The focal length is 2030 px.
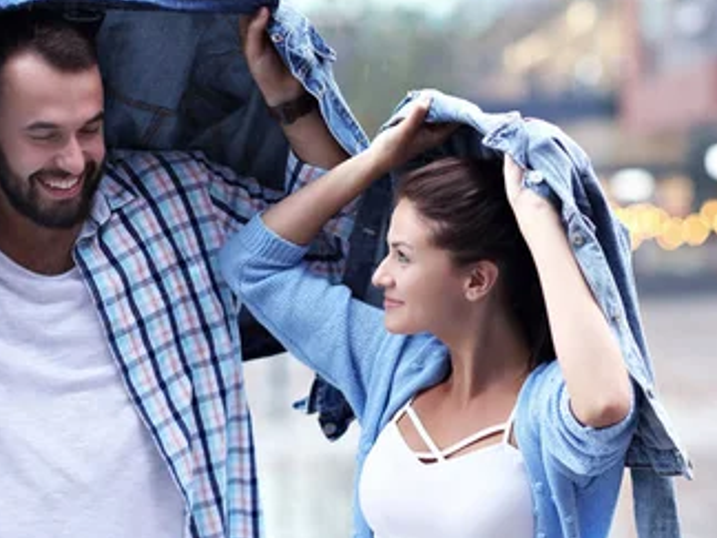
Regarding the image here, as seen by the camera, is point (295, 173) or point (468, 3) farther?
point (468, 3)

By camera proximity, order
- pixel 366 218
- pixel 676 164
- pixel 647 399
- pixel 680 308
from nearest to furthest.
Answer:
1. pixel 647 399
2. pixel 366 218
3. pixel 680 308
4. pixel 676 164

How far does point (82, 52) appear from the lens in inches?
119

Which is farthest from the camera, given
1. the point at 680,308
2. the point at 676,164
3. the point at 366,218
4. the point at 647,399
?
the point at 676,164

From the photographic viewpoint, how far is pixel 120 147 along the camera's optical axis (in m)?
3.41

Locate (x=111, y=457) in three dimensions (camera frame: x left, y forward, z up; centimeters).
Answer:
(38, 307, -29)

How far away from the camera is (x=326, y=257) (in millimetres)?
3415

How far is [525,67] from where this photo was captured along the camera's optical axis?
199ft

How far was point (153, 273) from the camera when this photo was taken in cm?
319

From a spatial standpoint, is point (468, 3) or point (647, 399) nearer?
point (647, 399)

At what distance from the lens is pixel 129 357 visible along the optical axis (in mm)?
3093

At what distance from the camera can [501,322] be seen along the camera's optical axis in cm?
301

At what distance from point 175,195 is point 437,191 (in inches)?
21.8

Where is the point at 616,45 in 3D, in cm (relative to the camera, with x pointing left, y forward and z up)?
(-799, 6338, 693)

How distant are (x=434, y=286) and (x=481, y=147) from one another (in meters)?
0.28

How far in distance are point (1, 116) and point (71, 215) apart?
184mm

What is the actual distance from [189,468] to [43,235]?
1.39 ft

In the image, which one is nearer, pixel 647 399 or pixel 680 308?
pixel 647 399

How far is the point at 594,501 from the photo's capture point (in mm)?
2914

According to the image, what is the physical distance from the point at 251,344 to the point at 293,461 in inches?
379

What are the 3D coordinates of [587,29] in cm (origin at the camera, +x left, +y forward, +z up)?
(-710, 6338, 742)

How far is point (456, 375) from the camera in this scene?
9.91ft

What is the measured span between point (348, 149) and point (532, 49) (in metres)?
58.6
